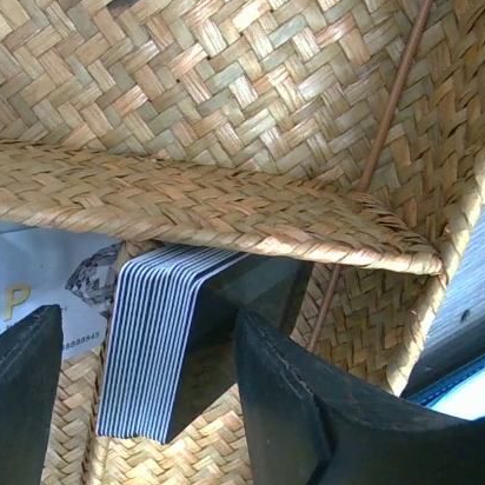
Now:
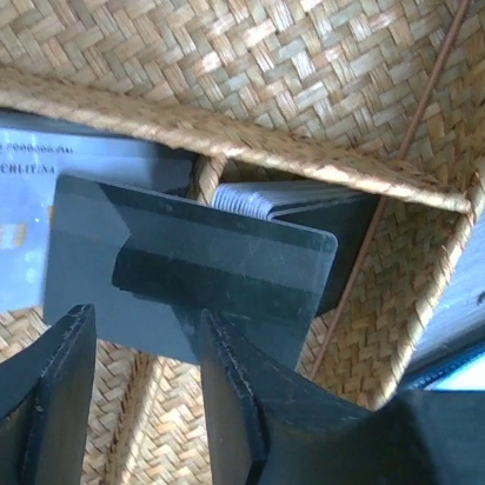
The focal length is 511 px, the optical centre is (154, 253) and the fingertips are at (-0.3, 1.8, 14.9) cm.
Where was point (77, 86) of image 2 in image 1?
out of view
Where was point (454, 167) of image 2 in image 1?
[423, 206]
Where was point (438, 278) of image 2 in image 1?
[409, 343]
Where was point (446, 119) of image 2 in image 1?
[412, 144]
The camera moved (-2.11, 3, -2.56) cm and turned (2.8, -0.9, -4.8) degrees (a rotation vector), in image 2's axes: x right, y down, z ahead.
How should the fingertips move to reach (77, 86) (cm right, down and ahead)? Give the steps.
Match in image 1: out of view, so can't triangulate
Estimated depth ~ 18.0 cm
Right of the camera = (x - centre x) * depth / focal length = (77 - 154) * 18.0 / 511 = -2.7 cm
Down from the camera = (y - centre y) * depth / focal length = (86 - 253) * 18.0 / 511 = -5.9 cm
Offset = (right, down, depth) - fingertips = (-2.7, -5.9, 18.0) - (-0.3, 1.8, 14.9) = (-2.4, -7.7, 3.1) cm
Between the fingers? no
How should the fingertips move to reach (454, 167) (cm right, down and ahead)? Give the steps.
Match in image 1: (423, 206)
Lens distortion: small
With the camera's turn undone = (423, 206) rotated by (-2.8, 0.9, 4.8) degrees = (435, 254)
Shift in y = 254 - 167 = 87 px
Pixels from centre = 254 - 253 = 1 px
Depth = (focal length * move down - pixels from centre * move ahead) / shift = (511 * 3 - 1 * (-2.56)) / 87 = (1533 - (-2.56)) / 87 = 1535.56 / 87 = 17.7 cm
Right of the camera ~ 10.6 cm
Down from the camera ~ -3.0 cm
Offset = (right, down, depth) - fingertips = (10.6, -3.0, 17.7) - (-0.3, 1.8, 14.9) = (10.9, -4.8, 2.8) cm
Between the fingers? no
